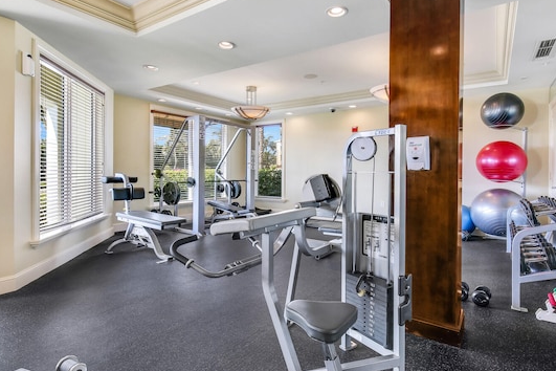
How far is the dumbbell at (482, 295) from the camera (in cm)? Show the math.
Edges: (482, 285), (482, 307)
True span ≈ 18.5 cm
Span in the image = 307 - 285 = 22 px
Focal length ≈ 310 px
Distance = focal length * true span / span in the image = 310 * 18.5 / 22 = 260.7 cm
